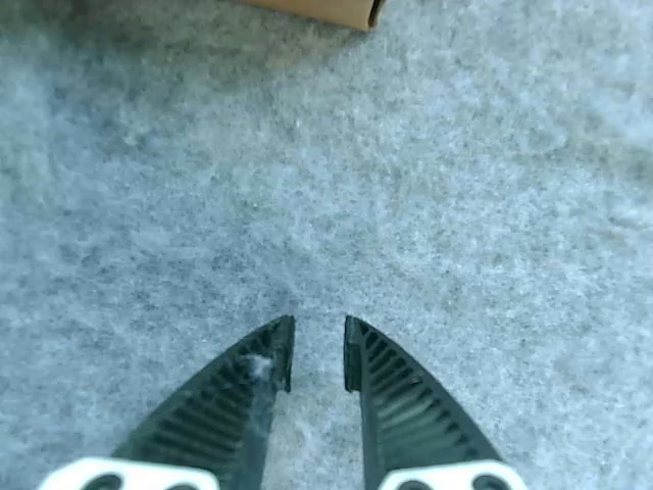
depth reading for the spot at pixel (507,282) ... 0.14 m.
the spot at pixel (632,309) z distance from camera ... 0.14 m.
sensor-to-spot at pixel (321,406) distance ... 0.13 m.
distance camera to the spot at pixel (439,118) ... 0.14 m.
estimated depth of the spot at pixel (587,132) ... 0.15 m.
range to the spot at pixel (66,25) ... 0.13 m.
